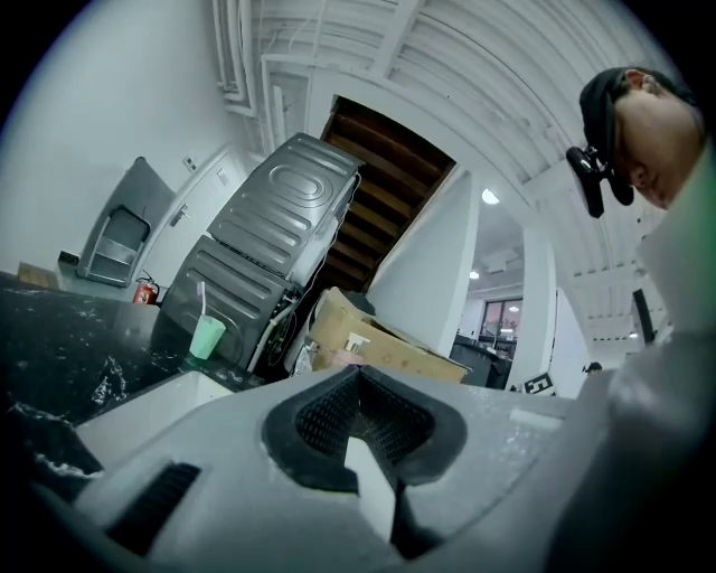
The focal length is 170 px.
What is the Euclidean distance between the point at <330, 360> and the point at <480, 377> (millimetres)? 1204 millimetres.
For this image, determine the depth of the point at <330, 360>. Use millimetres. 390 millimetres.
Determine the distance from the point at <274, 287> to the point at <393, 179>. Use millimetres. 1553 millimetres.
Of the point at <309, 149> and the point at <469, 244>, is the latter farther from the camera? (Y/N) Y.
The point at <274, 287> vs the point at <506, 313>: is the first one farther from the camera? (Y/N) N.
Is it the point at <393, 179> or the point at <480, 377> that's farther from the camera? The point at <393, 179>.
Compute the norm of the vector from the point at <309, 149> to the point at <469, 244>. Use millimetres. 1166 millimetres.
